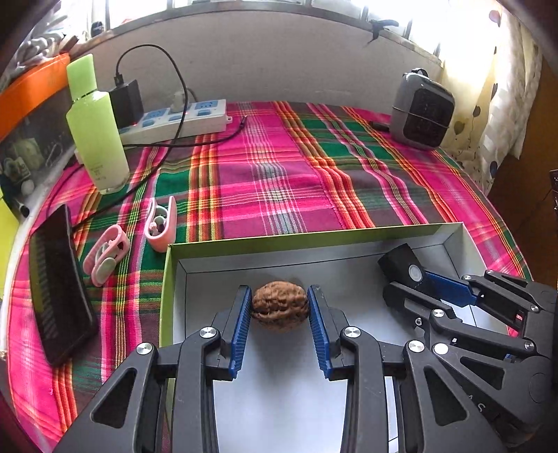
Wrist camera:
Is the brown walnut located at column 279, row 307 nearer to the point the photo was taken from than the plaid cloth located at column 279, row 167?
a. Yes b. No
a.
Camera-to-shallow white box located at column 314, row 240 range?
a. 13 cm b. 26 cm c. 3 cm d. 6 cm
a.
Find the distance between the power strip located at column 174, row 122 and the camera.
a. 14 cm b. 23 cm
b.
Work out how far the shallow white box located at column 314, row 240 is from the brown walnut located at column 279, row 307.
a. 1 cm b. 2 cm c. 5 cm
c.
hey which is further back, the small grey heater located at column 420, row 108 or the spot at pixel column 173, row 327
a. the small grey heater located at column 420, row 108 b. the spot at pixel column 173, row 327
a.
